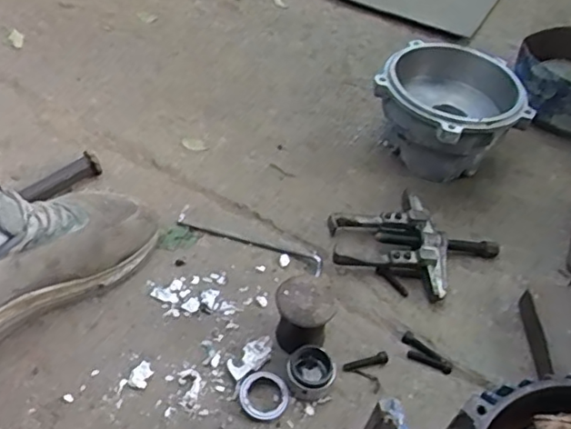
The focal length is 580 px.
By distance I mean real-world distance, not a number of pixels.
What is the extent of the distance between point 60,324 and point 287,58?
63.1 cm

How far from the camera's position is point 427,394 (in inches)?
22.46

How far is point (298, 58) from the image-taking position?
40.82 inches

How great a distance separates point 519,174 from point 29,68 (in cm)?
74.5

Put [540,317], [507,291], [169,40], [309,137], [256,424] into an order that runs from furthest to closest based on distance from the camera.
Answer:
1. [169,40]
2. [309,137]
3. [507,291]
4. [540,317]
5. [256,424]

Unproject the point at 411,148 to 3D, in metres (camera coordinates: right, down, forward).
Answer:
(0.167, -0.087, 0.774)

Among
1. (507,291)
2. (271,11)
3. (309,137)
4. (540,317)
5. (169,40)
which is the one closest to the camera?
(540,317)

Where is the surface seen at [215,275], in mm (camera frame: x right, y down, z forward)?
(-79, 68, 652)

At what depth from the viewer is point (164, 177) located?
760mm

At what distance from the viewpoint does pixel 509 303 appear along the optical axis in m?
0.653

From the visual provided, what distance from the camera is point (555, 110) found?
33.10 inches

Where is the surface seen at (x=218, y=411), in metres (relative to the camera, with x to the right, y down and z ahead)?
(-0.063, 0.186, 0.551)

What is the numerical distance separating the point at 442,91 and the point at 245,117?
0.290 metres

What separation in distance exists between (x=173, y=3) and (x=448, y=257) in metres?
0.752

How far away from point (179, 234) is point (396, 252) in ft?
0.827

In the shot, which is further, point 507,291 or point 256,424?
point 507,291

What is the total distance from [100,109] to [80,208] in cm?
28.5

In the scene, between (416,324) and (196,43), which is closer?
(416,324)

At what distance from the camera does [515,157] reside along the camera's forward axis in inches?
32.16

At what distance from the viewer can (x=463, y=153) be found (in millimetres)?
738

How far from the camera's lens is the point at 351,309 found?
0.636m

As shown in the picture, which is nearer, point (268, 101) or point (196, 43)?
point (268, 101)

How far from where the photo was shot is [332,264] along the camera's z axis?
674 mm
